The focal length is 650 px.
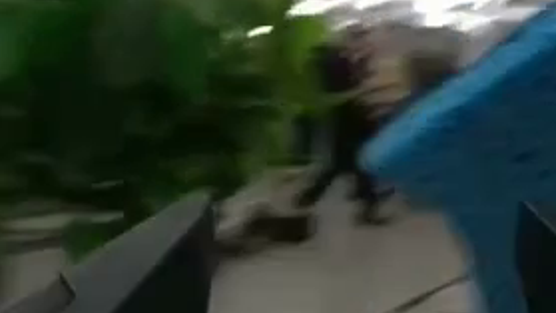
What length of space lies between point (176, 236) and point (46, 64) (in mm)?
223

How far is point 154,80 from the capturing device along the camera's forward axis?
0.931 ft

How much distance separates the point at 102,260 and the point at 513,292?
13.4 cm

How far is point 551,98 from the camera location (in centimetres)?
16.0

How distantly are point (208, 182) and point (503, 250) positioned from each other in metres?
0.176

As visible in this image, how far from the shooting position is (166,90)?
0.287 m

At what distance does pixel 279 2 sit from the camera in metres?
0.353

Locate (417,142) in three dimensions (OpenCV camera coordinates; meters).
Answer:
(0.036, -0.004, 0.164)

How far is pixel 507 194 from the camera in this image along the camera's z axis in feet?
0.555

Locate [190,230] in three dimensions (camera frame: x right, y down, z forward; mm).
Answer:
(-12, 10, 91)

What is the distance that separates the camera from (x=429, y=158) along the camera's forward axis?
6.51 inches

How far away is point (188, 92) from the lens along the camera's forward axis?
11.41 inches

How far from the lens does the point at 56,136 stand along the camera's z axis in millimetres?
288

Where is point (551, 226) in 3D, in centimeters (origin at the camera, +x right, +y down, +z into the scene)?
(4.0, 1.0, 9.3)

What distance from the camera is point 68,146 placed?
0.288 meters
